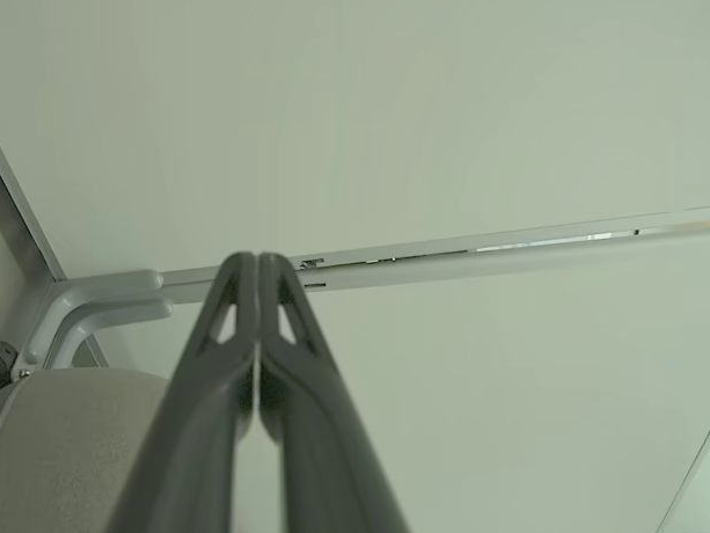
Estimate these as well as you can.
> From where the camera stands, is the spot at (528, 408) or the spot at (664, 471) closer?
The spot at (528, 408)
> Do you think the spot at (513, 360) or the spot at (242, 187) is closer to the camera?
The spot at (242, 187)
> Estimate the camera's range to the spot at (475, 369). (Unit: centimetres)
About 109.3 centimeters
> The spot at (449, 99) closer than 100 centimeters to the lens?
Yes
